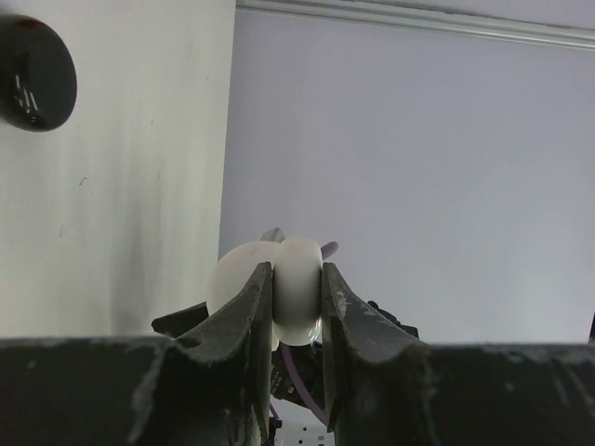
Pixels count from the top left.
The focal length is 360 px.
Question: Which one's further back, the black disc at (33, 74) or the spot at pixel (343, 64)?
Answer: The spot at pixel (343, 64)

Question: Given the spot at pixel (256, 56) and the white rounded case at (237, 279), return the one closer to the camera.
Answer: The white rounded case at (237, 279)

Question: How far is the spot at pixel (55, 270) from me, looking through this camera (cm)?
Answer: Roughly 21.0 cm

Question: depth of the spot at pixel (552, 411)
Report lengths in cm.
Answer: Roughly 3.1 cm

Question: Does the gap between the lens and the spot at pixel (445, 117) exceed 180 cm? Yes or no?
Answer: No

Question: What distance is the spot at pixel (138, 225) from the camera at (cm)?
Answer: Roughly 32.9 cm

